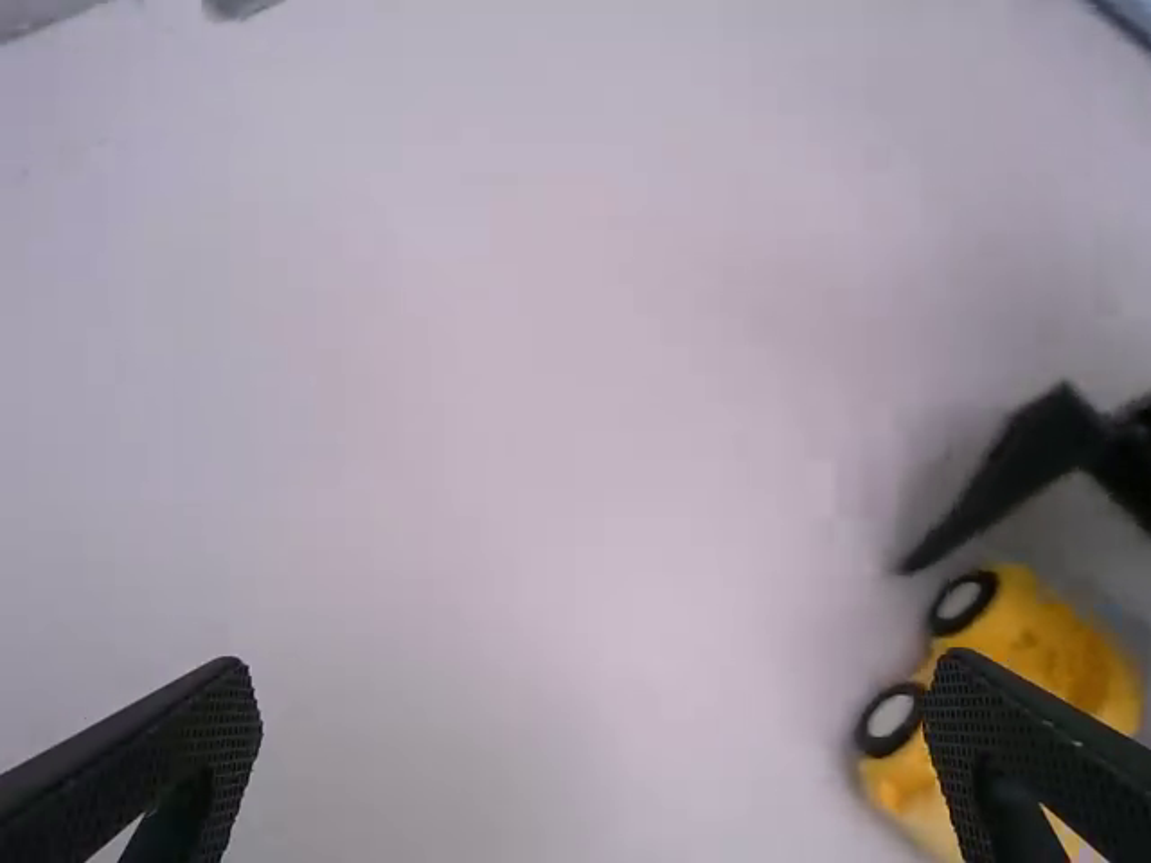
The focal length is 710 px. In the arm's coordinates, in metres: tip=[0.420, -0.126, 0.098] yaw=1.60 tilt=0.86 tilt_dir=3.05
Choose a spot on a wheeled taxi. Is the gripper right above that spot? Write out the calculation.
Wheeled taxi: pixel (1035, 637)
Spot straight below the gripper: (531, 714)
Error right in the picture ≈ 0.157 m
Error up in the picture ≈ 0.022 m
Picture right, in the arm's axes = (cos(yaw), sin(yaw)) = (cos(1.60), sin(1.60)) = (-0.029, 1.000)
Picture up, in the arm's axes = (-sin(yaw), cos(yaw)) = (-1.000, -0.029)
Move = error right * picture right + error up * picture up = 0.157 * (-0.029, 1.000) + 0.022 * (-1.000, -0.029) = (-0.027, 0.156) m
New position = tip + move = (0.420, -0.126) + (-0.027, 0.156) = (0.393, 0.030) m
Distance to move = sqrt((-0.027)^2 + 0.156^2) = 0.158 m
Lined up (within 0.02 m)? 0.158 >= 0.02, so no
